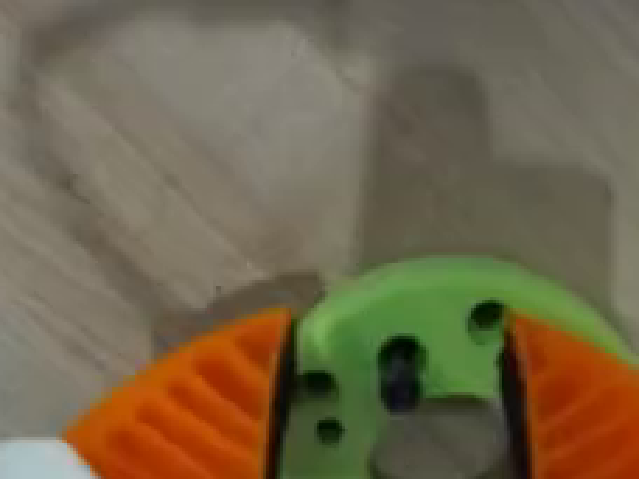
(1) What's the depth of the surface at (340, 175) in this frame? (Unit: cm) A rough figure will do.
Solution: About 22 cm.
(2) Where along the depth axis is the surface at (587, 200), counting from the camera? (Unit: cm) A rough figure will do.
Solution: Looks like 22 cm.
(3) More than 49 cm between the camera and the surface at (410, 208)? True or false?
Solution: false
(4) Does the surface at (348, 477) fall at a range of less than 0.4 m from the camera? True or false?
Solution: true
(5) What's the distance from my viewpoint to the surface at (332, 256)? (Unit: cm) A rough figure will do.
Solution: Estimated at 22 cm.
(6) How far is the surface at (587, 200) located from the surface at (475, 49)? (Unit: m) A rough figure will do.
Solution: Somewhere around 0.04 m.
